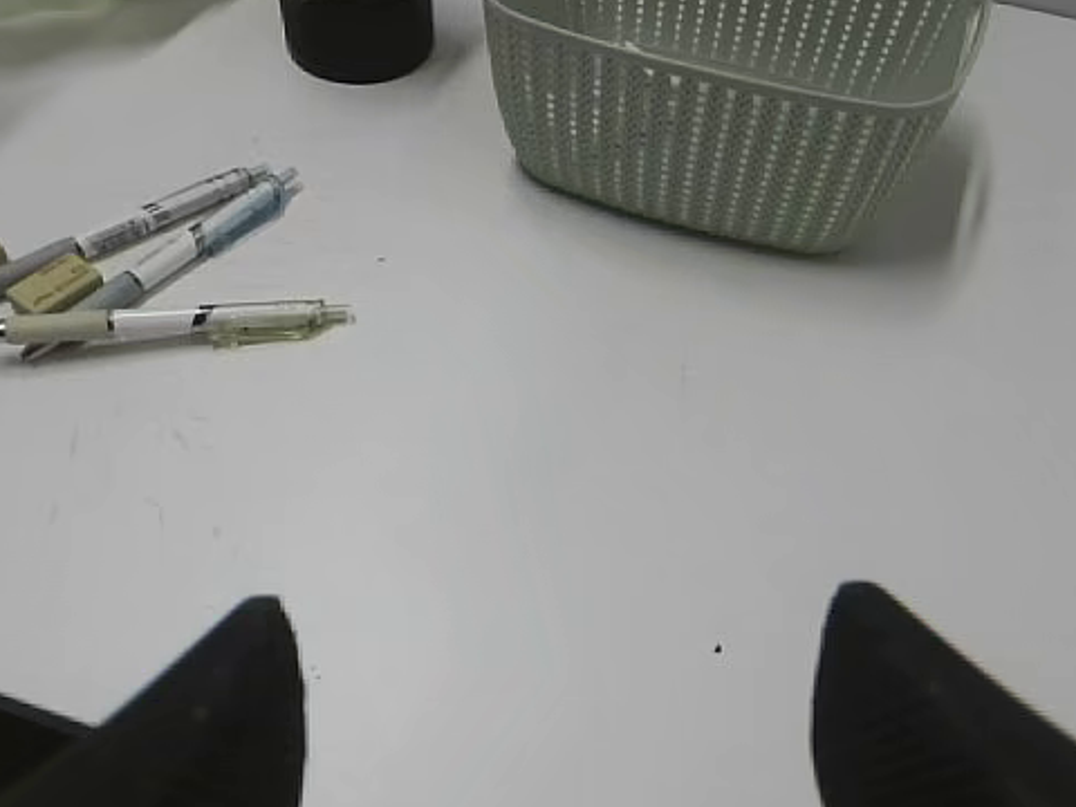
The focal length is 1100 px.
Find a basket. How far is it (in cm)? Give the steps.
Pixel: (729, 108)
Edge pixels: (498, 103), (953, 103)
Apparent size = 953 − 498 = 455 px
Real size ≈ 19.0 cm
Depth = focal length × real size ÷ apparent size = 1100 × 19.0 ÷ 455 = 45.9 cm
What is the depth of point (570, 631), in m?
0.373
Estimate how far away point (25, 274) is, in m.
0.456
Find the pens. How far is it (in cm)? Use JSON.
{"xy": [146, 276], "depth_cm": 45.5}
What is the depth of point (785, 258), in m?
0.494
